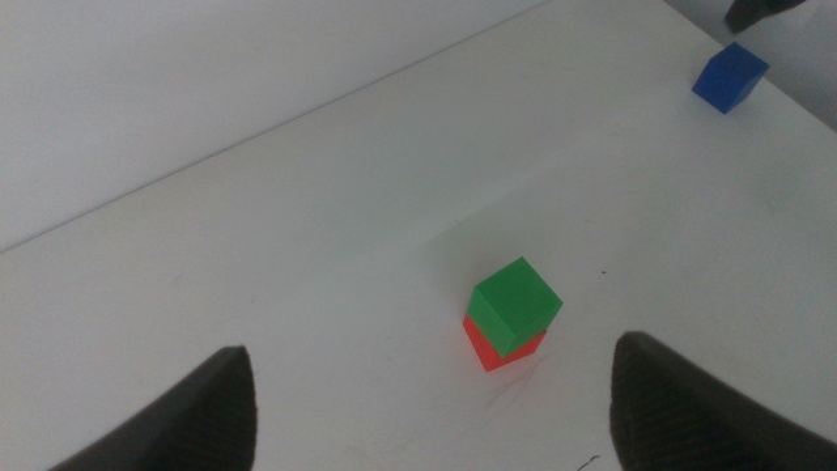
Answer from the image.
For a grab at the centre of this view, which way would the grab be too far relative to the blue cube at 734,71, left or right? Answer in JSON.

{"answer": "left"}

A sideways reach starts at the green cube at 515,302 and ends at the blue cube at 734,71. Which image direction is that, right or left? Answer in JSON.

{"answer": "right"}

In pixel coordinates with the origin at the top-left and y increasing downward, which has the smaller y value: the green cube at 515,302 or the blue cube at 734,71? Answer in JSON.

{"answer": "the blue cube"}

